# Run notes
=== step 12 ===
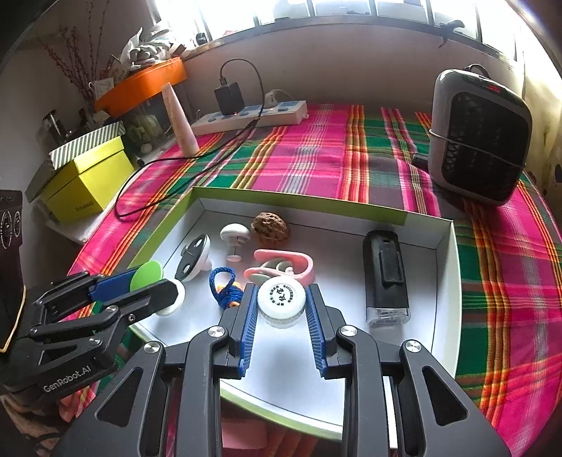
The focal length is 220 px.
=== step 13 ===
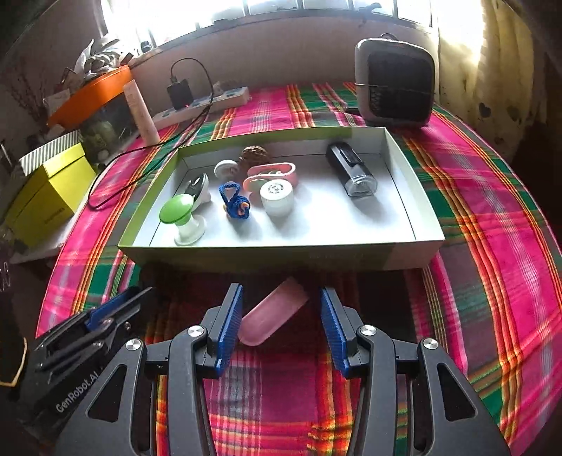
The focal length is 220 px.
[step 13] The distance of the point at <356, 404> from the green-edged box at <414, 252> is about 100 mm.
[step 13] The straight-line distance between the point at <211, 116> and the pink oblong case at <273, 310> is 406 mm.
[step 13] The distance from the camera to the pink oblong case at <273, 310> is 120 mm.
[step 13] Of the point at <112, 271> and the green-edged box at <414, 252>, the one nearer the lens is the green-edged box at <414, 252>.
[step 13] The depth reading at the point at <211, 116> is 375 mm.
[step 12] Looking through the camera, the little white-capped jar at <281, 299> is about 111 mm away.
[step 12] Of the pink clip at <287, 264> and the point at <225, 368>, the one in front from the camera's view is the point at <225, 368>.
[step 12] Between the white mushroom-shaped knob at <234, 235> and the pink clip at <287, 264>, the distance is 51 mm.
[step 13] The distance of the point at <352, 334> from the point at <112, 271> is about 230 mm.
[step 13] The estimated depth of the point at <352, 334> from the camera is 76 mm.
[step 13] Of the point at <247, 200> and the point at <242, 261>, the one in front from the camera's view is the point at <242, 261>.
